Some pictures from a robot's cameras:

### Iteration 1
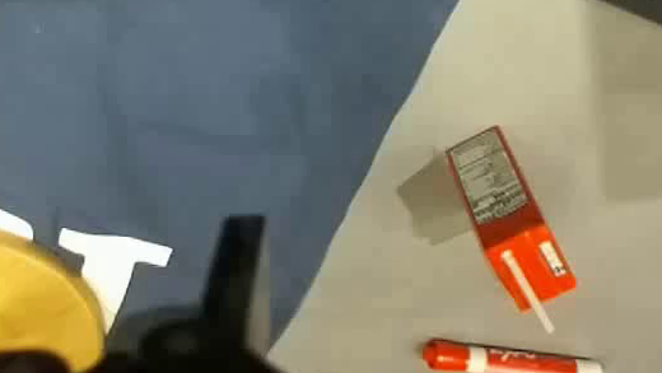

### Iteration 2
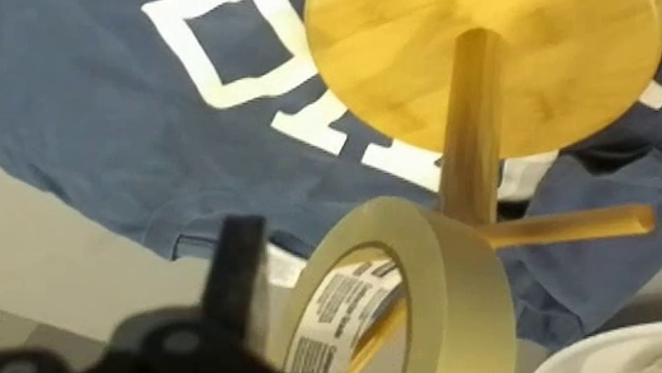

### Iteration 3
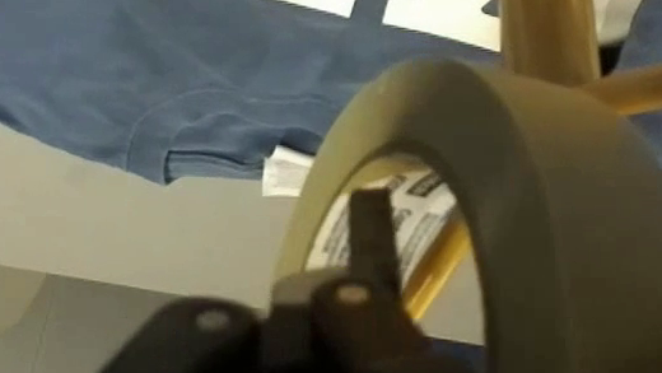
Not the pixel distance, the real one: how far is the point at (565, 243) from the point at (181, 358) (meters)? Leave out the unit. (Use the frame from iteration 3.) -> 0.058
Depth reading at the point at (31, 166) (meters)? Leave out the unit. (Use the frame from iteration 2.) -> 0.575

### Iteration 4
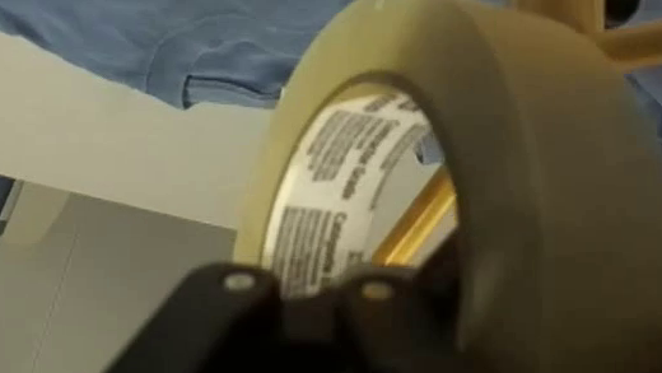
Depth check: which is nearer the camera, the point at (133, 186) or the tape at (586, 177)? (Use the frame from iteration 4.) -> tape at (586, 177)
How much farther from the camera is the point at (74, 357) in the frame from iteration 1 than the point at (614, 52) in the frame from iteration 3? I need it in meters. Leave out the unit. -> 0.195
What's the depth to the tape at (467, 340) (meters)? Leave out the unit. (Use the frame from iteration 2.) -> 0.261
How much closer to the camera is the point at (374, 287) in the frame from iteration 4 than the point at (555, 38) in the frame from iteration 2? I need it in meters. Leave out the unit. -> 0.282
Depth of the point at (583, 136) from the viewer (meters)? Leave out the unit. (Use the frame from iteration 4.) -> 0.131
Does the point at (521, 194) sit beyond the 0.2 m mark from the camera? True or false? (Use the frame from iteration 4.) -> False.
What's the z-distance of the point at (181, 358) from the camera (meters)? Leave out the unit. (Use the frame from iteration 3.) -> 0.112
